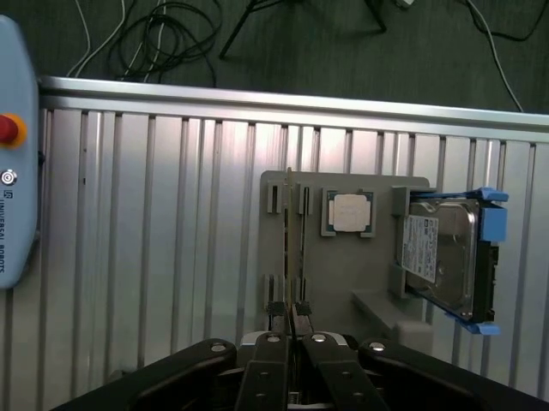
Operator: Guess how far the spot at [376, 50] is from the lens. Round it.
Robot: 124 cm
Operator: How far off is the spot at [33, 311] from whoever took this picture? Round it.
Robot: 40 cm
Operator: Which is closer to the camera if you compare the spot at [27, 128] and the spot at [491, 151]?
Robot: the spot at [27, 128]
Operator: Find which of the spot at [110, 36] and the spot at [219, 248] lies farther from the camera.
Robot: the spot at [110, 36]
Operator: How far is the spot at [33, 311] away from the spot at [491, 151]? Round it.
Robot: 60 cm
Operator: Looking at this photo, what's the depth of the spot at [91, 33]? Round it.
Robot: 121 cm
